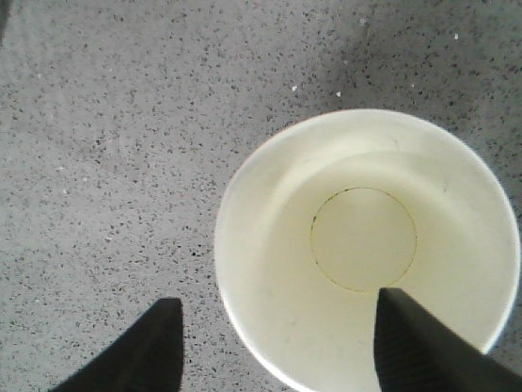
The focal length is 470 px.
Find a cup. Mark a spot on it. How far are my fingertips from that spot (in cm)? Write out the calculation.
Where the fingertips would meet: pixel (279, 324), depth ~ 12.0 cm
Cup: pixel (359, 202), depth ~ 26.3 cm
Ahead = object depth - fingertip depth = 26.3 - 12.0 = 14.3 cm
Right of the fingertips ~ 4.5 cm
Down from the fingertips ~ -3.3 cm
Straight-line distance = sqrt(ahead**2 + right**2 + down**2) = sqrt(14.3**2 + 4.5**2 + (-3.3)**2) = 15.4 cm
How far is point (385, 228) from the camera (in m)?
0.260
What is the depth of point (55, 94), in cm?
30.6
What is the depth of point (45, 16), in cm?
31.1
